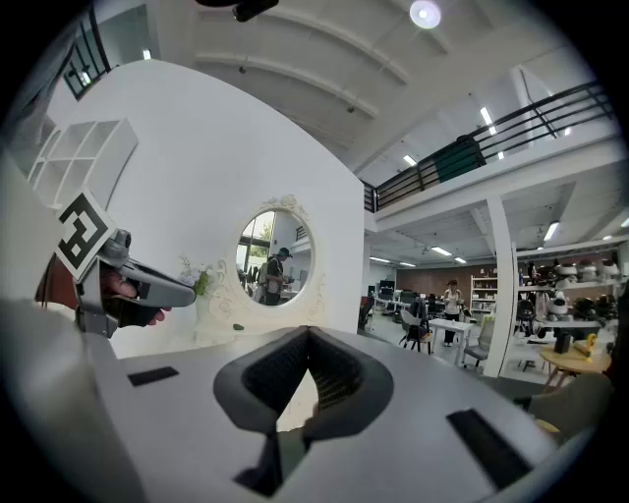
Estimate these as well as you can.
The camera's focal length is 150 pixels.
**Question:** Is point column 273, row 139 in excess of 600 mm from the lens? True or false?
**Answer:** true

**Question:** Is point column 402, row 220 in excess of 5500 mm from the lens? True or false?
**Answer:** false

**Question:** Is point column 205, row 339 in excess of 280 mm from the lens? True or false?
**Answer:** true

**Question:** Is point column 373, row 195 in excess of 8700 mm from the lens? True or false?
**Answer:** false

**Question:** Is point column 250, row 285 in excess of 2000 mm from the lens? True or false?
**Answer:** false

**Question:** Is point column 356, row 167 in excess of 2000 mm from the lens? True or false?
**Answer:** true

